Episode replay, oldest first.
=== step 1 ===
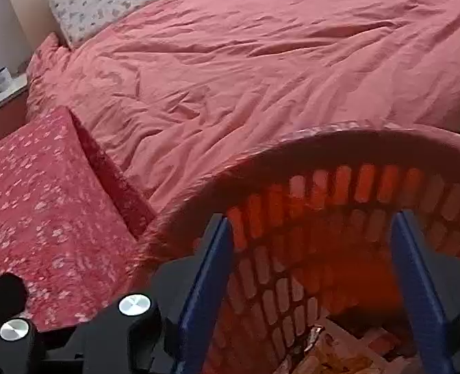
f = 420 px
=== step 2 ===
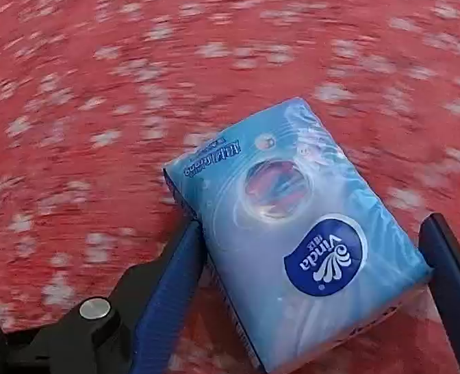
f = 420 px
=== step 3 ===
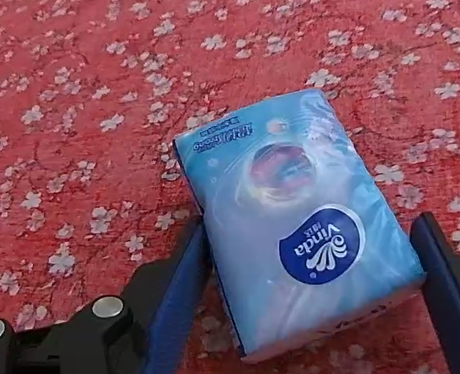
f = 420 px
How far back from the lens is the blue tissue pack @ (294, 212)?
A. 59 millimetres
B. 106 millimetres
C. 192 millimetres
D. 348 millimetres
B
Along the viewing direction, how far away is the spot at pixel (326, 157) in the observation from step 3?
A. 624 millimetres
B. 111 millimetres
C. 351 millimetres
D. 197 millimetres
B
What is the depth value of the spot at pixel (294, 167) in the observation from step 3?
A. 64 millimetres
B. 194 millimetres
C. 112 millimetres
C
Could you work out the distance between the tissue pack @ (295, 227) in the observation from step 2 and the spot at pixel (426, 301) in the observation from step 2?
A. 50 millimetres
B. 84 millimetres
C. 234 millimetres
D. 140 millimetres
A
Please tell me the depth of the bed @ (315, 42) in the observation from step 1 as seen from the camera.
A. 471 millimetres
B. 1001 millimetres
B
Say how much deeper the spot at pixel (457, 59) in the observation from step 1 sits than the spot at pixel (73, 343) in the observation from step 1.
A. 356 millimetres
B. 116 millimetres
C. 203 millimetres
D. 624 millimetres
D
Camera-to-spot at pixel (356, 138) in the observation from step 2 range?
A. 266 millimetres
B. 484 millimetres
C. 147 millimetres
C
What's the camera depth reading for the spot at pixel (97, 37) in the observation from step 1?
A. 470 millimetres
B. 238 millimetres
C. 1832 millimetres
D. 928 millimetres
C
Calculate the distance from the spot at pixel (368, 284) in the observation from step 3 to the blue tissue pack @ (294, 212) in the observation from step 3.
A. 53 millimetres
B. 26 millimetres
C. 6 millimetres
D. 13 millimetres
B
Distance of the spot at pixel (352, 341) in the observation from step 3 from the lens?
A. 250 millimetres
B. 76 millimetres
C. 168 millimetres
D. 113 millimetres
D
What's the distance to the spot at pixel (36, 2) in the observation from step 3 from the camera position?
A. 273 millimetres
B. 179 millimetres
A
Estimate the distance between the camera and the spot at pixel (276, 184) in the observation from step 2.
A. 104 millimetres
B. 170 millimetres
A
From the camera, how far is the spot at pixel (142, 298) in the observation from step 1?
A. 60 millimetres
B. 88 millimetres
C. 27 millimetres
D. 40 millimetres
B
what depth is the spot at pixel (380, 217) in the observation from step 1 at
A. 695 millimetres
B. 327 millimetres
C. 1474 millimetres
B
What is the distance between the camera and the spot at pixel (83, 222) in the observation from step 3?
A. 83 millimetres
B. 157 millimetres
B
